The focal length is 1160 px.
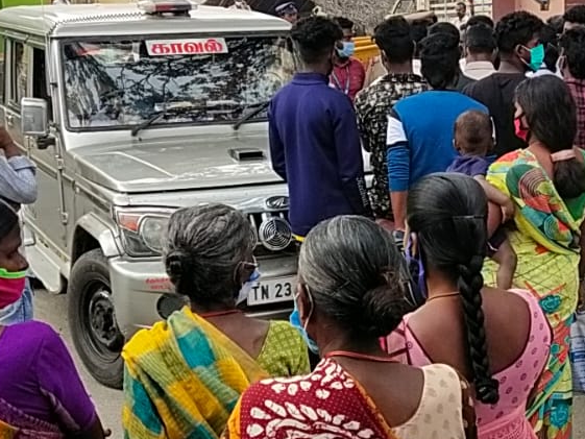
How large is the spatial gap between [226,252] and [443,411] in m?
0.65

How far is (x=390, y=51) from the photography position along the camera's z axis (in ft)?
20.2

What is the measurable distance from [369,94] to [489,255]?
210cm

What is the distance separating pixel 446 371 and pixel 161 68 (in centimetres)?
480

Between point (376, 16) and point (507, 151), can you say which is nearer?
point (507, 151)

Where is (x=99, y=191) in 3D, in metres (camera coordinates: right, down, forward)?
(-0.95, -0.14, 5.84)

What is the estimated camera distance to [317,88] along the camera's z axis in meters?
5.46

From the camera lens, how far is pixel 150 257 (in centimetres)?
553

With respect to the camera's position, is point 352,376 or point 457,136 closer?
point 352,376

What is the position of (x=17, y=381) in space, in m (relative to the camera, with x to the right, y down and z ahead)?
(-0.55, 0.32, 2.34)

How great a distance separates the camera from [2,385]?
7.63 ft

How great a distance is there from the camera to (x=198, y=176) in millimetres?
5671

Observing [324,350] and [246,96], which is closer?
[324,350]

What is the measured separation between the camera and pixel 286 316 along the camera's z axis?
565 centimetres

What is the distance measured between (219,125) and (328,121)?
1.37m

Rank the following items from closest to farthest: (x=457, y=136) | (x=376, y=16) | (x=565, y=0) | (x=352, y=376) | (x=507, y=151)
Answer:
(x=352, y=376)
(x=457, y=136)
(x=507, y=151)
(x=565, y=0)
(x=376, y=16)

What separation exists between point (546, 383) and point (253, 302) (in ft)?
5.44

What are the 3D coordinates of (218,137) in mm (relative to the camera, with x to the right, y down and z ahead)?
(-406, -458, 6493)

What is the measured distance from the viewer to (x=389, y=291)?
2.10 m

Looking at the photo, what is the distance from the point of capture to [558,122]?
4.41 meters

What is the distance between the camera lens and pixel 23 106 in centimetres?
612

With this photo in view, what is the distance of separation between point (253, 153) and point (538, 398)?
239cm

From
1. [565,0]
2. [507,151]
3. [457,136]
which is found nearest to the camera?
[457,136]
